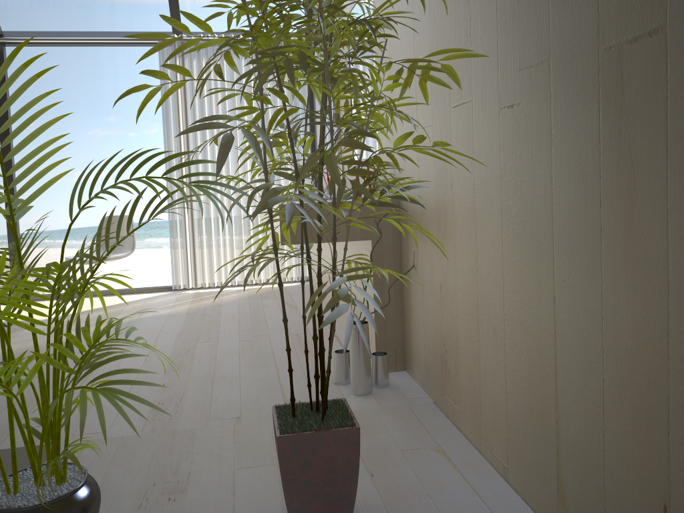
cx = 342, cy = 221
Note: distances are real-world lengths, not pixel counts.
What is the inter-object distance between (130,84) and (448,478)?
47.6 feet

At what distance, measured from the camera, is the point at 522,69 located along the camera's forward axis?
1.45m

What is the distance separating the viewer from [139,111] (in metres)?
1.29

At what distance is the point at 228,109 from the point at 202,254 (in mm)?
1221

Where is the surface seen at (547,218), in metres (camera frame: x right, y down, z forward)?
(0.48, -0.01, 1.37)

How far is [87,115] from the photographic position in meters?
14.2

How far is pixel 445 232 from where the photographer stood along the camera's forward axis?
2.05 m

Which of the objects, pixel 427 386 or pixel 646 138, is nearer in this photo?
pixel 646 138

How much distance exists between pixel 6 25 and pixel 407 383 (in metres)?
14.4

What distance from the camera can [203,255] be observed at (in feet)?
16.0

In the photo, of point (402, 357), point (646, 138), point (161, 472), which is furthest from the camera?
point (402, 357)

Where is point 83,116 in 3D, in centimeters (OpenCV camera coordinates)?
(-620, -251, 1421)

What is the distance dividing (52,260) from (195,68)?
11.1 meters

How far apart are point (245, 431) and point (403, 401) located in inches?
24.4

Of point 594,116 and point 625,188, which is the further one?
point 594,116

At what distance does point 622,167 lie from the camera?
1100mm

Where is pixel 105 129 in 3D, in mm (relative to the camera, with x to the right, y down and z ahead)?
(-5762, -2217, 14387)

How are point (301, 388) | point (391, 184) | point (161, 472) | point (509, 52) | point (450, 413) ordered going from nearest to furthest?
point (391, 184)
point (509, 52)
point (161, 472)
point (450, 413)
point (301, 388)

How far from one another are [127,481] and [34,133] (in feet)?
3.57

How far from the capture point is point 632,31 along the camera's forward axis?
105 centimetres

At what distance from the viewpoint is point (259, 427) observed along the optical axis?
82.6 inches

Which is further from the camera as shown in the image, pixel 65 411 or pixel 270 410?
pixel 270 410

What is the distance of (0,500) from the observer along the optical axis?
127 centimetres
